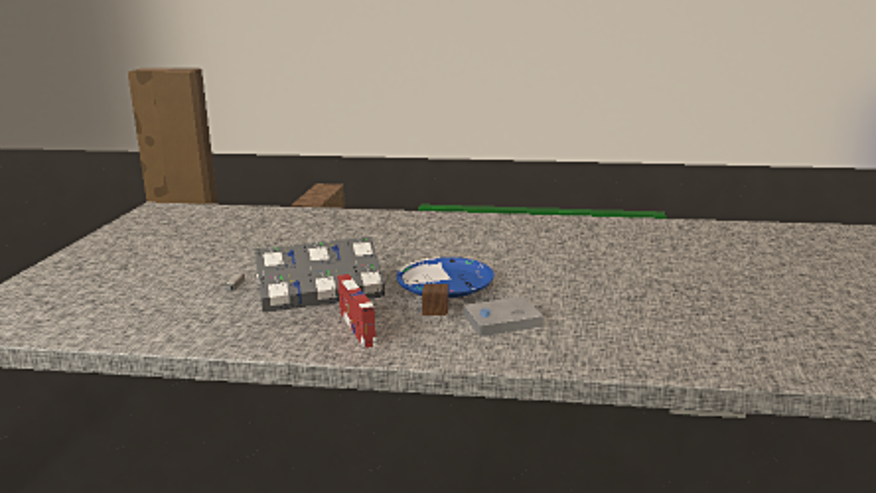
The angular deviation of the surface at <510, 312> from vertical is 86°.
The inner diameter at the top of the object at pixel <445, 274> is 12.9 cm.
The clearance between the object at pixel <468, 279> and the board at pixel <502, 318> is 3.9 cm.
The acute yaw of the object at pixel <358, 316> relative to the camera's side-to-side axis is 69°.
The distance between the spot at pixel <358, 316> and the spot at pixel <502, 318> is 17.8 cm.
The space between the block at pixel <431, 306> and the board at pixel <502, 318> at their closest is 2.1 cm.
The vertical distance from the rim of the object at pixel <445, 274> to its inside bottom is 1.2 cm.
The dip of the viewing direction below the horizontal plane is 20°.
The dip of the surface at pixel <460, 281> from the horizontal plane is 5°.
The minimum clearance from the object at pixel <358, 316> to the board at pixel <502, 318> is 12.6 cm.
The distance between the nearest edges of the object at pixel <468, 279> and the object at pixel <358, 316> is 8.3 cm.
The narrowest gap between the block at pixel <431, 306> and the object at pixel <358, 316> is 8.1 cm.
